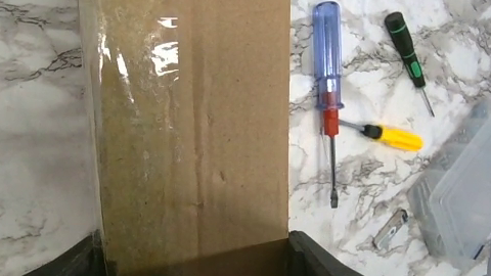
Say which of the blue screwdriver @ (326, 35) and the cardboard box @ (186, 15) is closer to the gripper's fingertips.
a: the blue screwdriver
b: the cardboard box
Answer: b
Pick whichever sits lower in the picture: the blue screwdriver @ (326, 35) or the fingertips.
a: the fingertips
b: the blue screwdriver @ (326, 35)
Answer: a
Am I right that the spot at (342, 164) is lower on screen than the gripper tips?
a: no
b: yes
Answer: a
